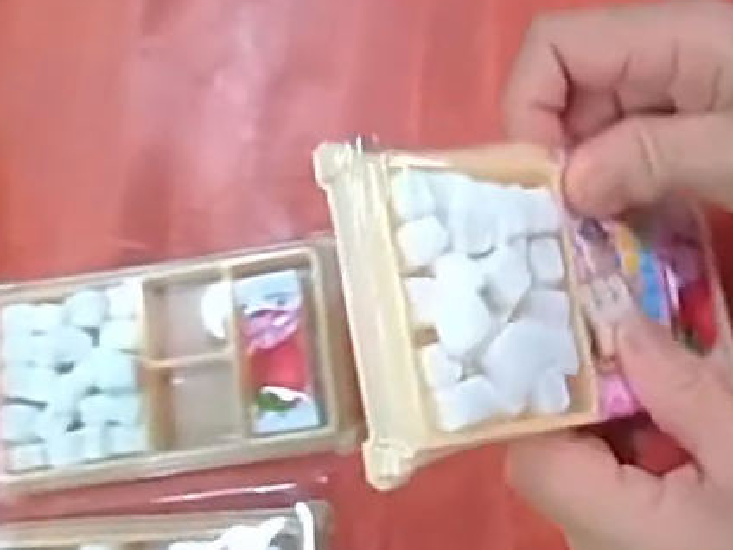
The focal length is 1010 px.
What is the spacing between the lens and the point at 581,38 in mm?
256

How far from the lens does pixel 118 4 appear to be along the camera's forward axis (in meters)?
0.413

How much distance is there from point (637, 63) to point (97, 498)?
24.4 cm

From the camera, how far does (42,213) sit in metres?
0.405

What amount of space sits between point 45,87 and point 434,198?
234 mm

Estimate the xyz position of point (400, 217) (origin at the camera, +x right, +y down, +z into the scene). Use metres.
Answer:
(0.008, -0.014, 0.235)

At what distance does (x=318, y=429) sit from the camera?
35.9 centimetres

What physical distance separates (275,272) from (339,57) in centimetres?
8.8

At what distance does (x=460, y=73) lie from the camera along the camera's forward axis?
15.30 inches

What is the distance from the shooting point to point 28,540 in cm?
37.2

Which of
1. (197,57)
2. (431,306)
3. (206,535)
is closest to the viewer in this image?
(431,306)

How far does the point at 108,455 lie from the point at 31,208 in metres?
0.104

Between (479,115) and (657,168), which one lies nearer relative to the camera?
(657,168)

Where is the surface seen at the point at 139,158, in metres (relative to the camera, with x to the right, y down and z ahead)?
(-0.088, -0.045, 0.402)

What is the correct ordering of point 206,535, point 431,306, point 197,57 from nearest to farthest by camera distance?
point 431,306 < point 206,535 < point 197,57

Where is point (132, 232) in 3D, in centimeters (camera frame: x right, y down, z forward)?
(-8.9, -1.6, 39.6)

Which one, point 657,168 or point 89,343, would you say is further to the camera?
point 89,343

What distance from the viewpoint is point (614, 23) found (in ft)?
0.834

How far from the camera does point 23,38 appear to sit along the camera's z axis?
1.374 ft

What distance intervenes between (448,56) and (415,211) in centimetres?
17.0

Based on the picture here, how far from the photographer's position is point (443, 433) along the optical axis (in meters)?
0.225

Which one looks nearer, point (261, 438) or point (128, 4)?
point (261, 438)
